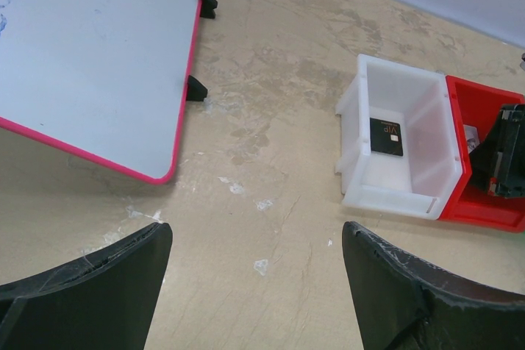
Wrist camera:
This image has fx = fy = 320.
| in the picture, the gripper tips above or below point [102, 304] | Above. |
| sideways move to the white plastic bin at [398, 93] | Right 17.8 centimeters. |
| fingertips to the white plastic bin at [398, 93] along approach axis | 28.7 centimeters. |
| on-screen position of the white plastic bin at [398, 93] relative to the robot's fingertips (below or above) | Above. |
